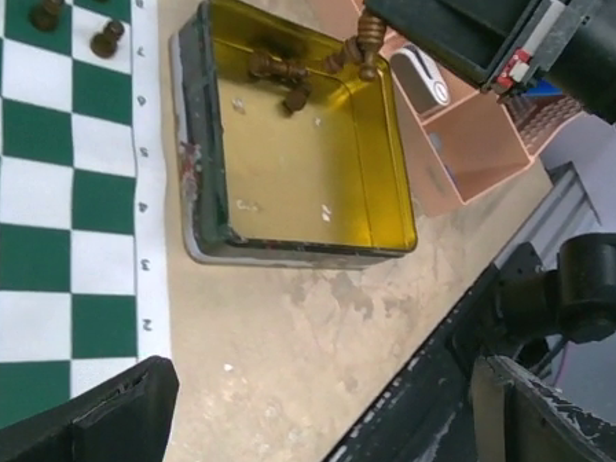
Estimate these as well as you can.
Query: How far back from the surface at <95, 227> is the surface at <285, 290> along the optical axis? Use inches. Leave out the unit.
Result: 3.0
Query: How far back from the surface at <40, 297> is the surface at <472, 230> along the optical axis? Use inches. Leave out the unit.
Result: 10.8
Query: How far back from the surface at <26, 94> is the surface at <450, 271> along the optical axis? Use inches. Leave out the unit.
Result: 8.1
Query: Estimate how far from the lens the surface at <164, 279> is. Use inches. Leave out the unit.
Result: 14.9
